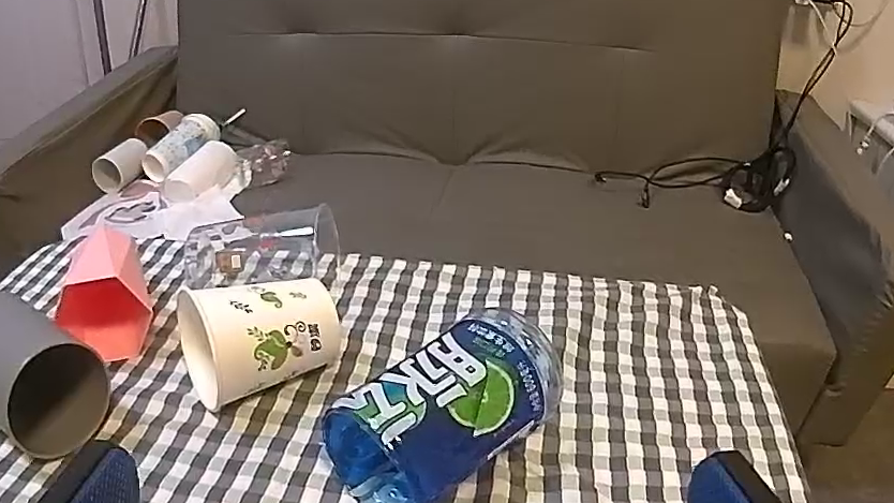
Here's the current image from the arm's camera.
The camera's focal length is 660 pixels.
> Which way would a fan aimed from the grey cup at pixel 39,382 at the white paper cup at pixel 247,339 push the air, right or left as seen by the camera?
Right
> Should I advise someone starting from the white paper cup at pixel 247,339 to search to the left in the image for the grey cup at pixel 39,382?
Yes
